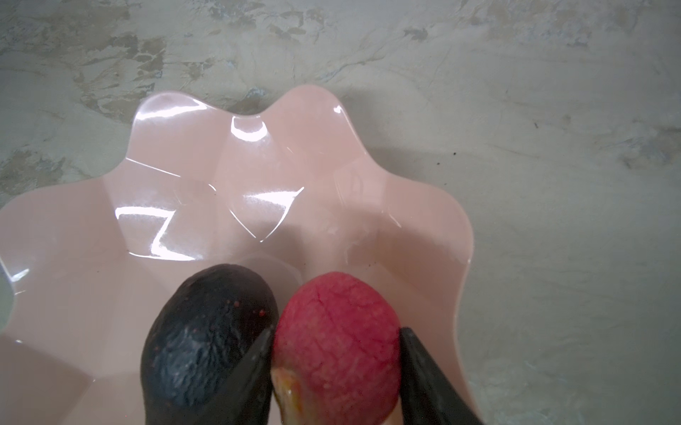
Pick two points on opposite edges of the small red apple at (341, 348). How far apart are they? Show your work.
True size ≈ 4.6 cm
Edge pixels: (272, 348), (399, 348)
Size in pixels = 399 − 272 = 127 px
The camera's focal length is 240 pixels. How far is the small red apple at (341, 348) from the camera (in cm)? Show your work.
Depth = focal length × true size / size in pixels = 240 × 4.6 / 127 = 8.7 cm
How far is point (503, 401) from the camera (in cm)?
14.2
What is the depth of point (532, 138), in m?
0.19
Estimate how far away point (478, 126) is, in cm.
19.9
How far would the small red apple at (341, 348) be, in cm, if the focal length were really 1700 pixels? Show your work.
Depth = focal length × true size / size in pixels = 1700 × 4.6 / 127 = 61.6 cm
